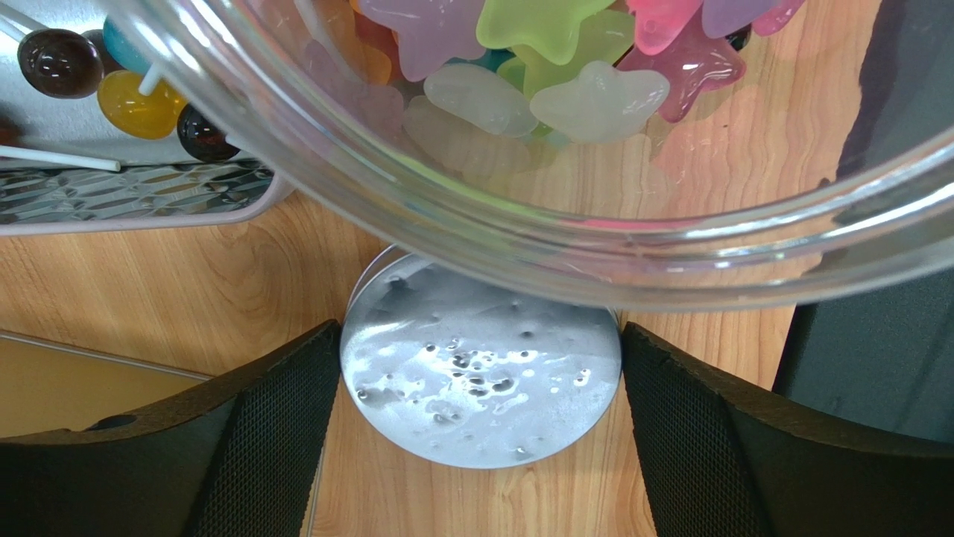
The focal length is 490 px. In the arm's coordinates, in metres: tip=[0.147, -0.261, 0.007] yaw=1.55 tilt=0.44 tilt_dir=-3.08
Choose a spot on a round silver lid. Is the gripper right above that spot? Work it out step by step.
Round silver lid: at (481, 380)
Where the gripper would land: (481, 334)
Gap right in the image ~ 0.001 m
Gap up in the image ~ -0.002 m
Image right, in the arm's axes = (cos(yaw), sin(yaw)) = (cos(1.55), sin(1.55)) = (0.021, 1.000)
Image up, in the arm's axes = (-sin(yaw), cos(yaw)) = (-1.000, 0.021)
Move = gap right * image right + gap up * image up = 0.001 * (0.021, 1.000) + (-0.002) * (-1.000, 0.021) = (0.002, 0.001) m
Goal = tip + move = (0.147, -0.261) + (0.002, 0.001) = (0.149, -0.260) m
Distance to move = sqrt(0.002**2 + 0.001**2) = 0.002 m
Lined up (within 0.02 m)? 0.002 < 0.02, so yes
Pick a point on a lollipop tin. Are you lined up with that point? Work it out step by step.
Lollipop tin: at (134, 191)
Where the gripper would land: (481, 334)
Gap right in the image ~ -0.076 m
Gap up in the image ~ 0.051 m
Image right, in the arm's axes = (cos(yaw), sin(yaw)) = (cos(1.55), sin(1.55)) = (0.021, 1.000)
Image up, in the arm's axes = (-sin(yaw), cos(yaw)) = (-1.000, 0.021)
Move = gap right * image right + gap up * image up = -0.076 * (0.021, 1.000) + 0.051 * (-1.000, 0.021) = (-0.053, -0.075) m
Goal = tip + move = (0.147, -0.261) + (-0.053, -0.075) = (0.094, -0.336) m
Distance to move = sqrt((-0.053)**2 + (-0.075)**2) = 0.092 m
Lined up (within 0.02 m)? 0.092 >= 0.02, so no
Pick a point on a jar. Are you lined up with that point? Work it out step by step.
Jar: at (561, 212)
Where the gripper would land: (481, 334)
Gap right in the image ~ 0.022 m
Gap up in the image ~ 0.039 m
Image right, in the arm's axes = (cos(yaw), sin(yaw)) = (cos(1.55), sin(1.55)) = (0.021, 1.000)
Image up, in the arm's axes = (-sin(yaw), cos(yaw)) = (-1.000, 0.021)
Move = gap right * image right + gap up * image up = 0.022 * (0.021, 1.000) + 0.039 * (-1.000, 0.021) = (-0.039, 0.023) m
Goal = tip + move = (0.147, -0.261) + (-0.039, 0.023) = (0.108, -0.238) m
Distance to move = sqrt((-0.039)**2 + 0.023**2) = 0.045 m
Lined up (within 0.02 m)? 0.045 >= 0.02, so no
